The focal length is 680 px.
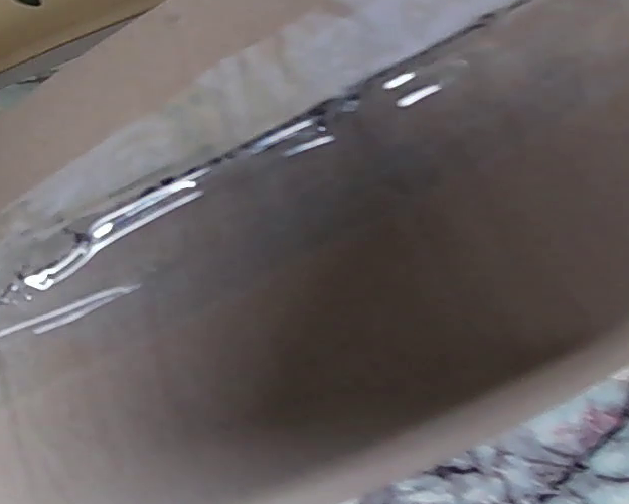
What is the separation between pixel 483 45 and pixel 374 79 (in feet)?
0.08

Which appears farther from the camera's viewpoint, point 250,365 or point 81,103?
point 81,103

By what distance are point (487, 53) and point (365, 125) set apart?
0.03 metres

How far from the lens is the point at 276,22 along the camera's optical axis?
155 mm

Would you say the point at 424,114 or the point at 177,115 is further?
the point at 177,115

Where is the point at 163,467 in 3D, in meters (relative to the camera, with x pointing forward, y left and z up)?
(0.135, 0.031, -0.045)

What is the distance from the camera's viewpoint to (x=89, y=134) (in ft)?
0.54

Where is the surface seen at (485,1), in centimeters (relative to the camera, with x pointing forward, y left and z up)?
(13.5, -3.8, 5.3)

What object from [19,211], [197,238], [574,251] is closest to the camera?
[574,251]

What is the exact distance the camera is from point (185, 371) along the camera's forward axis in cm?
13.7

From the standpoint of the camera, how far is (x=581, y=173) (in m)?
0.12

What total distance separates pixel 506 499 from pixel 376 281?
0.18 m

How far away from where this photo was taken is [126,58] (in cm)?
17.2

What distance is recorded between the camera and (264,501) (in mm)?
129

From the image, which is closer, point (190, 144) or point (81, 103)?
point (190, 144)

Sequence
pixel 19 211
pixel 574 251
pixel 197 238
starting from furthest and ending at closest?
pixel 19 211
pixel 197 238
pixel 574 251

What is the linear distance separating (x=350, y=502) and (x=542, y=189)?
0.20 m

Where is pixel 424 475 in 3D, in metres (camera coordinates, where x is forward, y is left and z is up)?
(0.276, -0.048, -0.095)

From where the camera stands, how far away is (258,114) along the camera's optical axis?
0.480ft

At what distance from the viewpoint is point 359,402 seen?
0.13 m

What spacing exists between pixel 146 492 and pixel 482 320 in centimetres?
7.8

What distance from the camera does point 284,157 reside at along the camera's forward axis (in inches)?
5.53

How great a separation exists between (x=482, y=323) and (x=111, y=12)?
41.7cm
